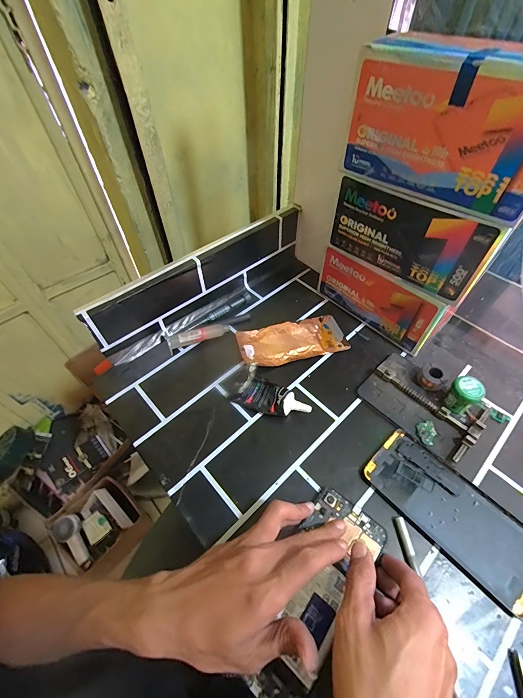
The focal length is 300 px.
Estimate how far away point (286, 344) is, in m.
0.425
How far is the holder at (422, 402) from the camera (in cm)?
36.4
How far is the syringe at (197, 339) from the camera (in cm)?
42.2
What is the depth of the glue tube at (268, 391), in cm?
36.2
